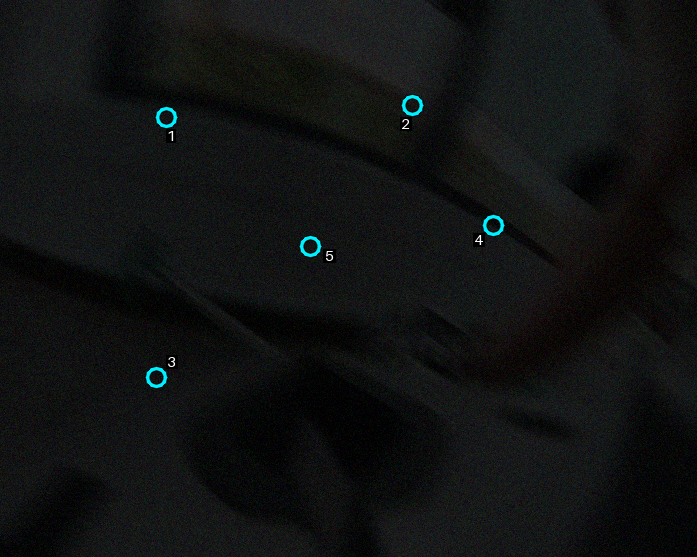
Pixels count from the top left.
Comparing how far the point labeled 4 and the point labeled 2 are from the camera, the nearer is the point labeled 2.
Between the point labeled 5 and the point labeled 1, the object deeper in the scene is the point labeled 5.
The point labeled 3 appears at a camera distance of 0.281 m.
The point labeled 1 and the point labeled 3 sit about 0.425 m from each other.
